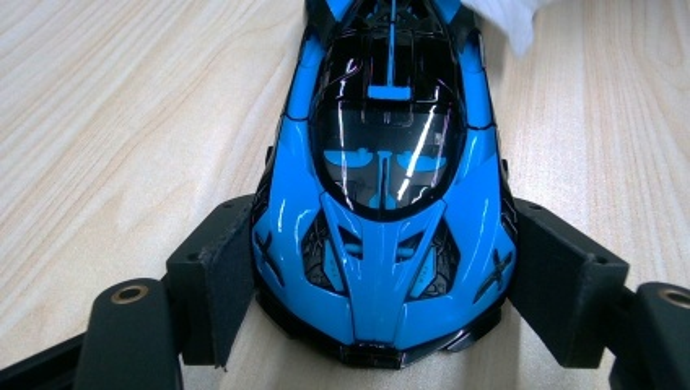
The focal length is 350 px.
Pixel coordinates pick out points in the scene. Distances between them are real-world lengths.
- The spot at pixel (360, 372) to the spot at pixel (21, 98), how far?
- Approx. 6.8 inches.
- What depth would a depth sensor at the camera report for the spot at pixel (409, 161)?
- Approx. 3.3 inches.
- Find the depth of the spot at pixel (555, 46).
- Approx. 6.0 inches.
